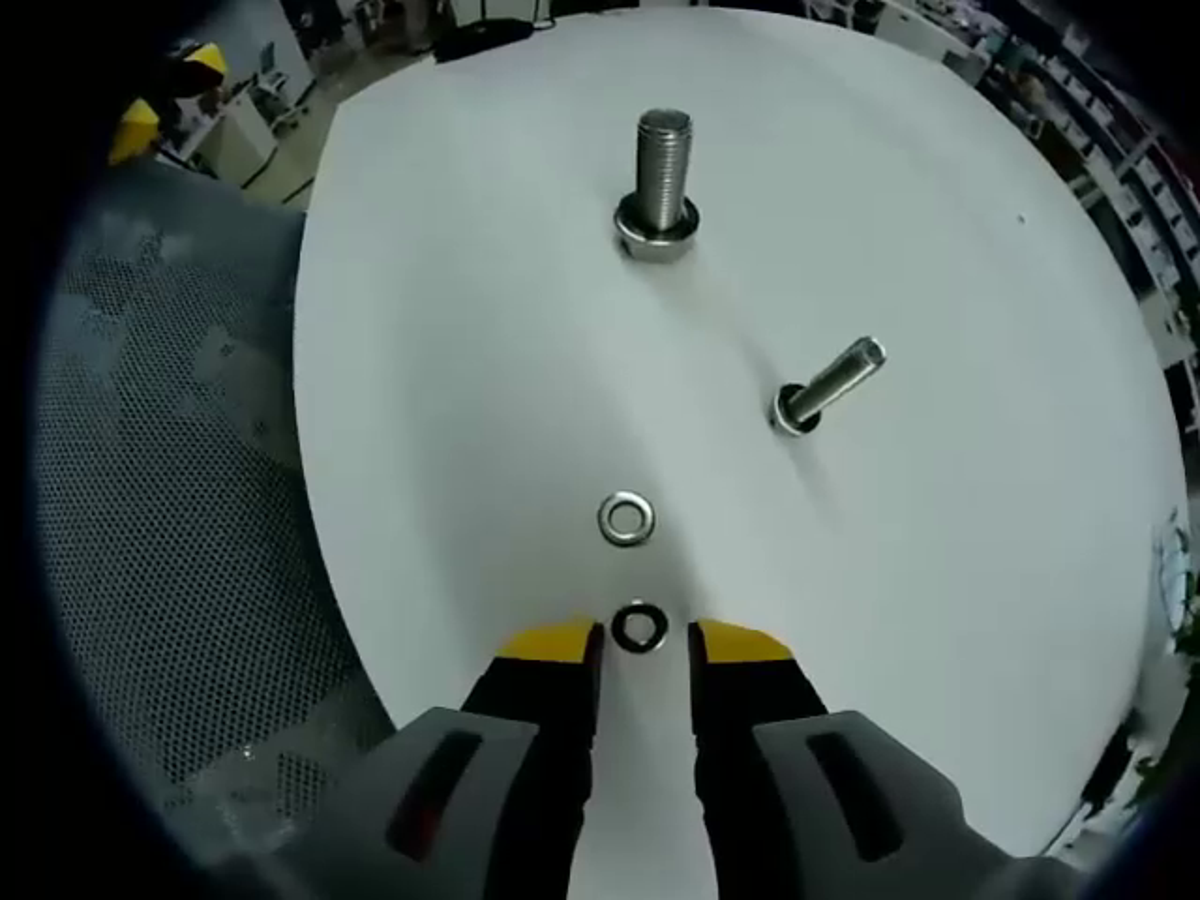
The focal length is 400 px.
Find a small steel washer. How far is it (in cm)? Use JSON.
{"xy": [627, 539], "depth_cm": 13.3}
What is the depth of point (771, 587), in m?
0.13
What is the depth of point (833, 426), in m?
0.14
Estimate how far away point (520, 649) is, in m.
0.09
